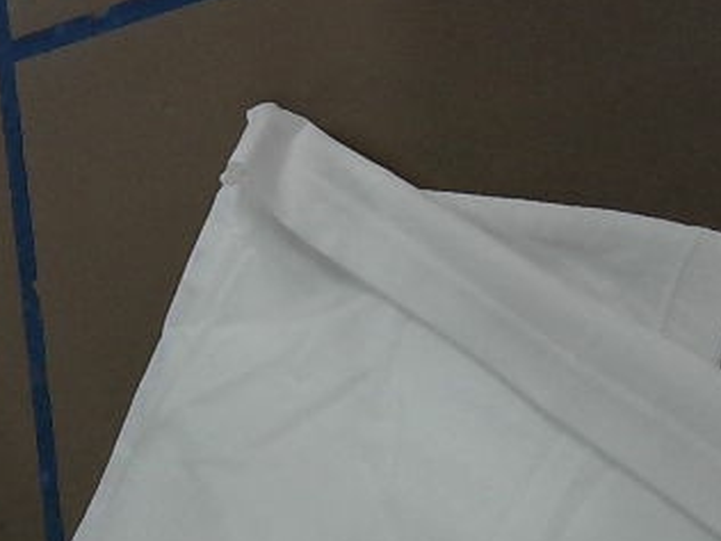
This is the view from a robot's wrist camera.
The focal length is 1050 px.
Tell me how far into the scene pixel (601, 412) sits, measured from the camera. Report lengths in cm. 34.3 cm.
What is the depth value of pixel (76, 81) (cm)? 45.2 cm.
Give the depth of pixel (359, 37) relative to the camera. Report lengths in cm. 39.4 cm.
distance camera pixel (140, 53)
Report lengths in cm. 43.8 cm.
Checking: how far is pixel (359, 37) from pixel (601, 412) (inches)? 6.4 in.
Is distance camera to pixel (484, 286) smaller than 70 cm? Yep.
